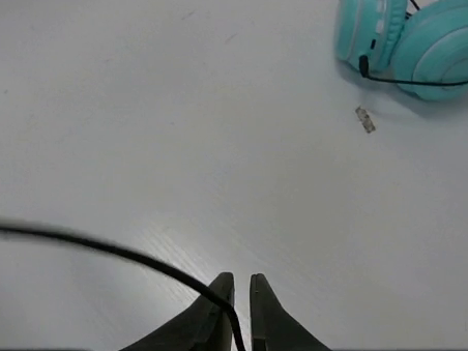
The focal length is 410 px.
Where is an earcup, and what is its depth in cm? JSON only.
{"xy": [373, 10], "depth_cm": 33.6}
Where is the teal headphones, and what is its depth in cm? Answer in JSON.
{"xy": [441, 48], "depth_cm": 32.0}
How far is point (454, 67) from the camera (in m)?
0.33
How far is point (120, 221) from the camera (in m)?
0.35
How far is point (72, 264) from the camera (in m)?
0.33
